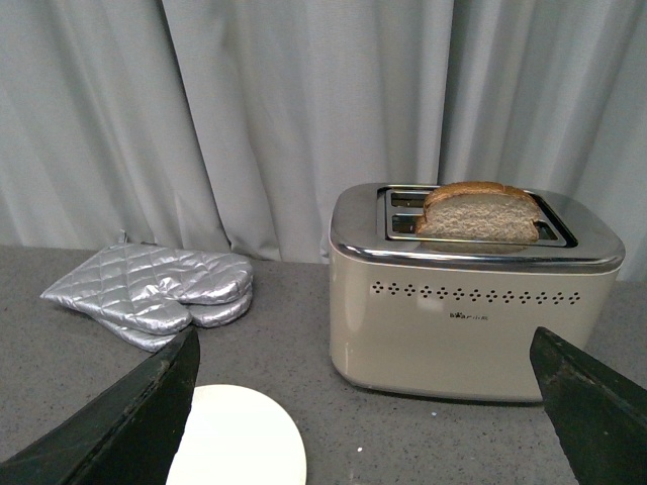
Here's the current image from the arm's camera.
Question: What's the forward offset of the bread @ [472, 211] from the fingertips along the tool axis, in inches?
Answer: About 9.0in.

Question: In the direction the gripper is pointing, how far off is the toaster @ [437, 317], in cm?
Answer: Something like 19.4cm.

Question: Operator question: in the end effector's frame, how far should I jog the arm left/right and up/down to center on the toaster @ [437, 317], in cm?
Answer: Move the gripper 8.9cm to the right and 15.7cm down.

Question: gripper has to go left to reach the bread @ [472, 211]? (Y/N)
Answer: N.

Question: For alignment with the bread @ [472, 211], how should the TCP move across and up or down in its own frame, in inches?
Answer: Aligning the claw with the bread @ [472, 211] in the gripper's frame takes 4.5in to the right and 2.8in down.

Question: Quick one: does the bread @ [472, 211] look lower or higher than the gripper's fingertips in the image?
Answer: The bread @ [472, 211] is higher in the image.

